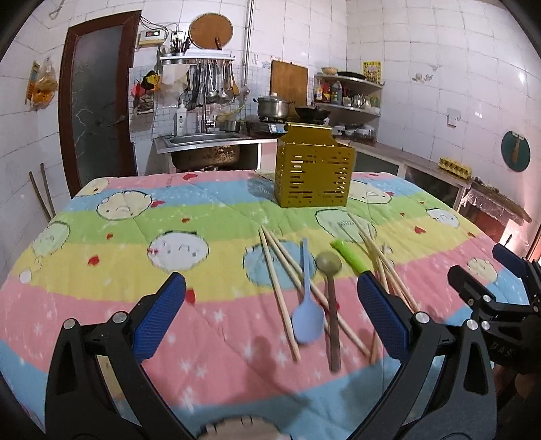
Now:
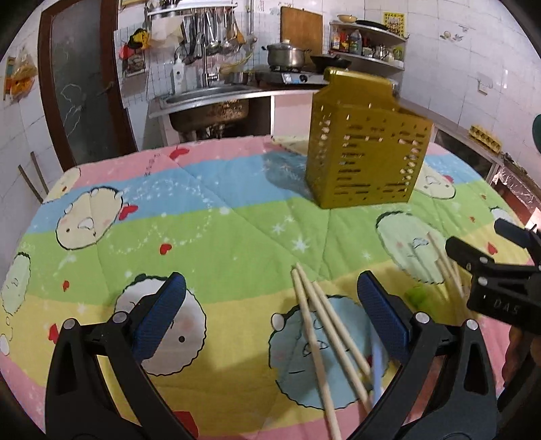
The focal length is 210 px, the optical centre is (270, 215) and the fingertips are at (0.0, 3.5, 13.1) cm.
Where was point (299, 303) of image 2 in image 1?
[262, 242]
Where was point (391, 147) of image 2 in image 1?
[325, 167]
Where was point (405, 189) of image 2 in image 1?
[342, 196]
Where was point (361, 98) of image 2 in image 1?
[306, 139]
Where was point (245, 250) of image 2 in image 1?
[233, 221]
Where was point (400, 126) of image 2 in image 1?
[329, 153]
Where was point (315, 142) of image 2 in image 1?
[278, 168]
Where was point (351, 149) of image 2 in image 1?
[296, 168]
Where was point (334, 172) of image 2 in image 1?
[287, 183]
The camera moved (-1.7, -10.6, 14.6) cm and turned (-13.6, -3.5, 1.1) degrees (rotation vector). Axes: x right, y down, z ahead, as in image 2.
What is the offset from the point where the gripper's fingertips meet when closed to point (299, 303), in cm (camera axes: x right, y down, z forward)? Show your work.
Match in image 1: (262, 242)
Lens distortion: small
Without the rotation = (262, 242) rotated by (13.6, 3.5, -1.1) degrees = (275, 192)
Shift in y = 192 − 303 = -111 px
Pixels from centre = 192 − 215 = -23 px
Depth = (focal length × move down − pixels from centre × move ahead) / shift = (210 × (-10.6) − (-23) × 14.6) / (-111) = (-2226 − (-335.8)) / (-111) = -1890.2 / (-111) = 17.0 cm
Right of the camera ≈ 2.5 cm
Down from the camera ≈ 7.7 cm
From the fingertips = (right, down, depth) − fingertips = (2.5, 7.7, 17.0) − (0.0, 3.5, 13.1) = (2.5, 4.2, 3.9) cm
Between the fingers? no
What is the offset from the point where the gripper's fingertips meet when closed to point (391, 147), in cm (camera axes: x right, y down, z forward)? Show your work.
Match in image 1: (325, 167)
Lens distortion: too large to triangulate
Depth ≈ 20.4 cm
Right of the camera ≈ 14.1 cm
Down from the camera ≈ -7.9 cm
From the fingertips = (right, down, depth) − fingertips = (14.1, -7.9, 20.4) − (0.0, 3.5, 13.1) = (14.1, -11.4, 7.3) cm
Between the fingers? no
